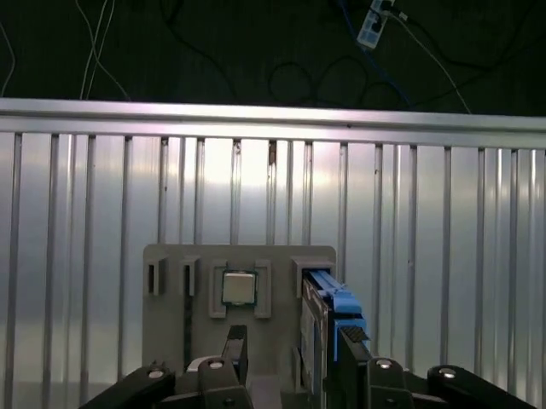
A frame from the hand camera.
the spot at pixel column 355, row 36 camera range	123.1cm
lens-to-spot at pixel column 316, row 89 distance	122.4cm
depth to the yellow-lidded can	can't see any yellow-lidded can
